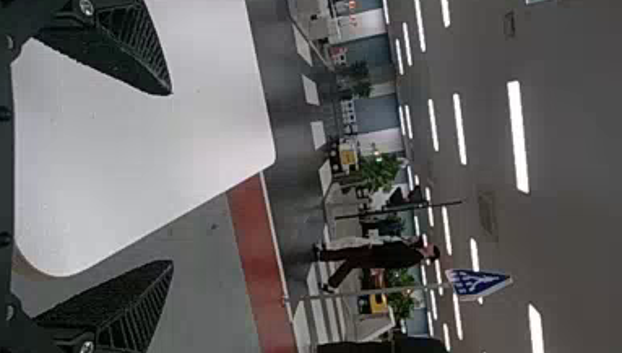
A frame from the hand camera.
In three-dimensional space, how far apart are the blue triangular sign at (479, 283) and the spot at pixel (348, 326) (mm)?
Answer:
Around 4572 mm
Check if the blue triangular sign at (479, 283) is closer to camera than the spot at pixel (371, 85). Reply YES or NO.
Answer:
YES
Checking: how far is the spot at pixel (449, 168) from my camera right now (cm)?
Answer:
Around 776.0 cm
